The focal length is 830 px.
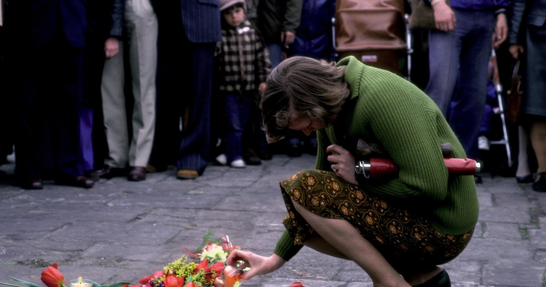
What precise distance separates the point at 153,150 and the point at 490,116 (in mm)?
2853

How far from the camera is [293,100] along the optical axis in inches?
108

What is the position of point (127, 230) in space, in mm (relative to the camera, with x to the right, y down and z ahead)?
(-804, 483, 4578)

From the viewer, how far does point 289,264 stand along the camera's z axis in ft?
12.8

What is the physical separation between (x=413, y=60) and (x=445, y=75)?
5.70ft

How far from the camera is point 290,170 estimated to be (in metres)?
6.92

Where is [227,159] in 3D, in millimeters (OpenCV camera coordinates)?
(-402, 144, 7238)

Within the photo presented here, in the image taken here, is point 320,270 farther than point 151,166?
No

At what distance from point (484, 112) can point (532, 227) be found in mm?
2412

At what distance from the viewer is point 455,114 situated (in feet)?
20.6

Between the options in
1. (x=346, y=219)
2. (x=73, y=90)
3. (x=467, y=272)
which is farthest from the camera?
(x=73, y=90)

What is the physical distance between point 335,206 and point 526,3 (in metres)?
3.84

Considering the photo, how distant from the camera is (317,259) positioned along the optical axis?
13.1 feet

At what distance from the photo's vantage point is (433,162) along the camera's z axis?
8.98ft

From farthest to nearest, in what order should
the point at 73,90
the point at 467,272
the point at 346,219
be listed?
1. the point at 73,90
2. the point at 467,272
3. the point at 346,219

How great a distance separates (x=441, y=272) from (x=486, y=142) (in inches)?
161

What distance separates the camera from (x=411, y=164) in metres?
2.74

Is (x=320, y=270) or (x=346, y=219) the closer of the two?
(x=346, y=219)

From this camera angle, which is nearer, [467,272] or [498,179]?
[467,272]

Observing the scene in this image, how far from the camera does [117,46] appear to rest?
6.26 m

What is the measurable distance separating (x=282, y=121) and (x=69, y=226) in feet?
7.44

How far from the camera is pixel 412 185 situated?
275 cm

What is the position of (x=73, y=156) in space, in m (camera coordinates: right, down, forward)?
(-1.44, 0.09, 5.98)
